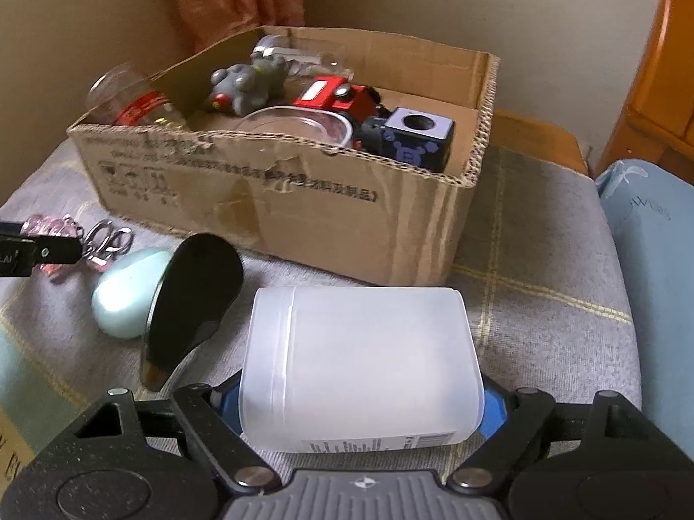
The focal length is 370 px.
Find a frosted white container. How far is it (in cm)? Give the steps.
Pixel: (361, 365)
Opposite edges: (242, 369), (479, 369)
Span in the image = 479 - 242 = 237 px
Actual span ~ 7.2 cm
Distance = focal length * actual span / span in the image = 370 * 7.2 / 237 = 11.2 cm
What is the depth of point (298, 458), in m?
0.125
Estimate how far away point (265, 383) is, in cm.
10.4
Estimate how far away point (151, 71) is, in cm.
55.5
